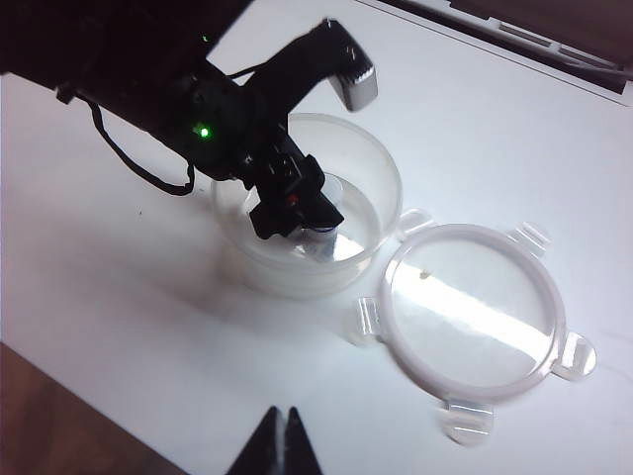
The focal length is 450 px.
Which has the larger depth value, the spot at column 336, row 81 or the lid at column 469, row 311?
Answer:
the lid at column 469, row 311
